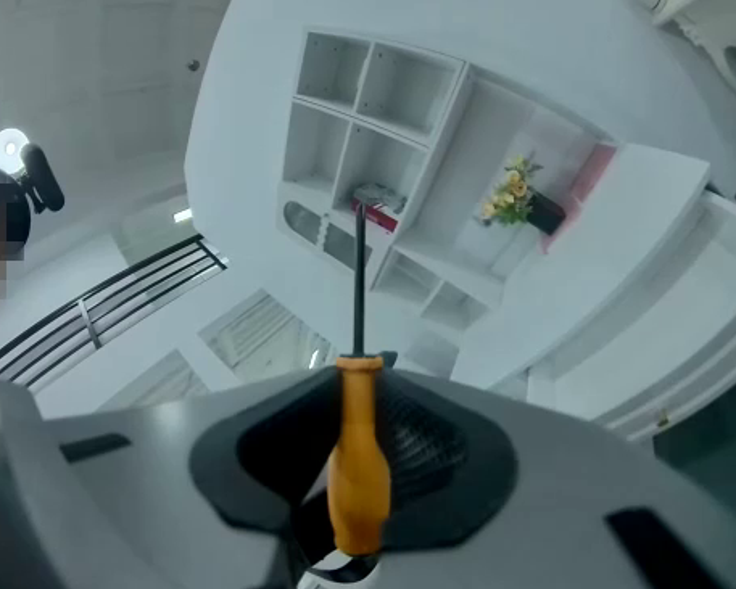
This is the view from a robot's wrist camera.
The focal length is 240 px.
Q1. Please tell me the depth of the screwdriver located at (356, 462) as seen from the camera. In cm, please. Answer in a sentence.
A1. The distance from the camera to the screwdriver located at (356, 462) is 11.3 cm.

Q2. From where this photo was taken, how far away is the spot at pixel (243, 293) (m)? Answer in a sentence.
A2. Seen from the camera, the spot at pixel (243, 293) lies at a depth of 2.226 m.

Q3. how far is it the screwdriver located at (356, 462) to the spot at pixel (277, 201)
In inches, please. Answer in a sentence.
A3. The direct distance between the screwdriver located at (356, 462) and the spot at pixel (277, 201) works out to 50.7 in.

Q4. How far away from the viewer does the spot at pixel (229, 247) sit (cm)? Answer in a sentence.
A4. In camera coordinates, the spot at pixel (229, 247) has a depth of 227.7 cm.

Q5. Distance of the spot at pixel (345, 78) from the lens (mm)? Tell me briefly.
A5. The depth of the spot at pixel (345, 78) is 830 mm.

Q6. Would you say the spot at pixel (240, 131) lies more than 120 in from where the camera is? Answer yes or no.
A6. No

